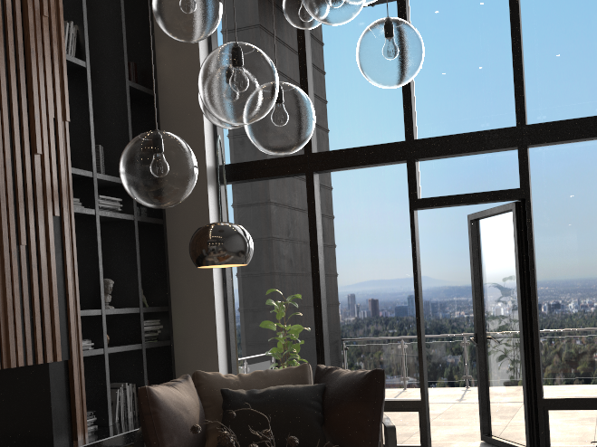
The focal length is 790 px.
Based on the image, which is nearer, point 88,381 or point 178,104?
point 88,381

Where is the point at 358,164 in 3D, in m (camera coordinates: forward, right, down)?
(6.46, 0.48, -0.47)

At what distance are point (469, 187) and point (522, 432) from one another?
6.44 ft

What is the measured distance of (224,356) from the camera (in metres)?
6.71

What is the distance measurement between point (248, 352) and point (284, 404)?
2.18m

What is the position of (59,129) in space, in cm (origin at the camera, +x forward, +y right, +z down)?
(543, -159, -61)

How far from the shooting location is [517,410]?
612 centimetres

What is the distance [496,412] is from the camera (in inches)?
254

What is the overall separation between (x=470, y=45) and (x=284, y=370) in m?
2.98

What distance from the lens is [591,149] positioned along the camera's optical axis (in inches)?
233

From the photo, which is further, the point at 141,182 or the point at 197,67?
the point at 197,67

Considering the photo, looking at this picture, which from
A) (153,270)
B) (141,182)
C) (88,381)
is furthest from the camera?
(153,270)

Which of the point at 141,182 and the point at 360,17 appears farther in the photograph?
the point at 360,17

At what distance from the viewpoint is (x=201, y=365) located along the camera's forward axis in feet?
21.9

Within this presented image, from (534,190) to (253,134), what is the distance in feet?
12.9

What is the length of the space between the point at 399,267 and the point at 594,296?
4.96 ft

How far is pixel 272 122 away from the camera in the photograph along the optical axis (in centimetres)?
257

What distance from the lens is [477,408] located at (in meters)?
8.61

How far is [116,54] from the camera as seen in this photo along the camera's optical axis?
6603 millimetres

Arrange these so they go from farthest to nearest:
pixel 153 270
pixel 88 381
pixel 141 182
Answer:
1. pixel 153 270
2. pixel 88 381
3. pixel 141 182

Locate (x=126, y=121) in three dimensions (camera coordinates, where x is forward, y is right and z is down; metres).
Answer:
(6.53, -1.38, -0.81)

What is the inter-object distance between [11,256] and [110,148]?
1.90 metres

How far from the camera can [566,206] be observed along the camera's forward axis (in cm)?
594
